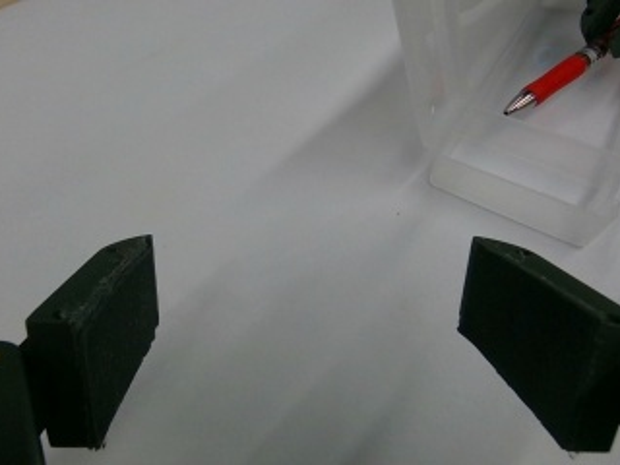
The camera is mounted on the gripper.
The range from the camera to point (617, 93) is 25 cm.
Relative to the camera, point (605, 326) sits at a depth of 7 cm.
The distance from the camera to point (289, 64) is 27 cm.
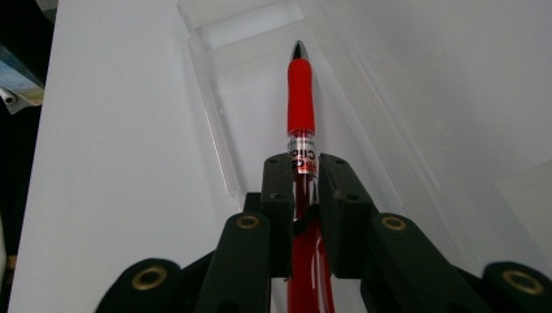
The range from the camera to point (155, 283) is 5 cm.
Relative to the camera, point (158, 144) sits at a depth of 15 cm.
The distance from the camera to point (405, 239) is 6 cm.
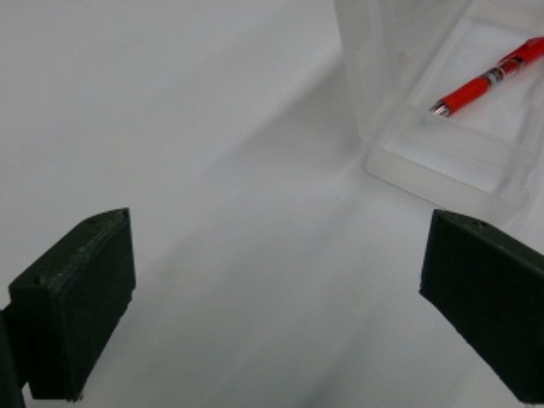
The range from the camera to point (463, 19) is 31 cm.
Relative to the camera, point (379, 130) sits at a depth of 21 cm.
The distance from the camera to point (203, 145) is 21 cm.
